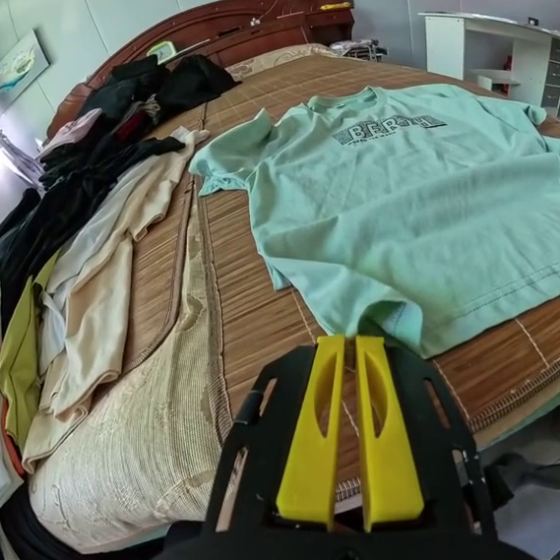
Roughly how far is point (369, 139) from point (145, 521) in the actual scene, in metres?
~0.533 m
What depth does the camera see point (289, 282) at, in metres?
~0.239 m
What's farther from the viewpoint: point (369, 139) or point (464, 310)?
point (369, 139)
From the camera, how far is point (380, 232), in metres?
~0.223 m
Does the camera see point (145, 521) from a shorter distance than point (120, 195)?
yes
Give me the direct distance from point (120, 195) to point (289, 282). Give it in metres.
~0.438 m
Find the real distance, not the image one, between point (212, 393) and point (464, 310). Give it in metres.
~0.179 m
